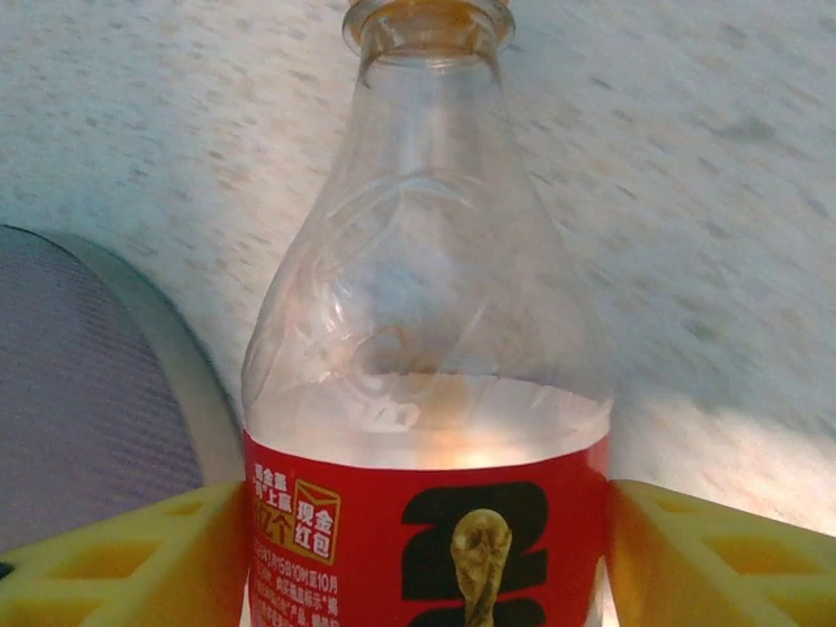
Q: Is the bottle less than 6.9 centimeters from where the fingers end? Write 1 for yes and 0 for no.
A: 1
Q: Give the straight-line distance between the red label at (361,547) and the tool tip. [cm] Answer in a sentence.
A: The distance separating the red label from the fingertips is 2.5 centimeters.
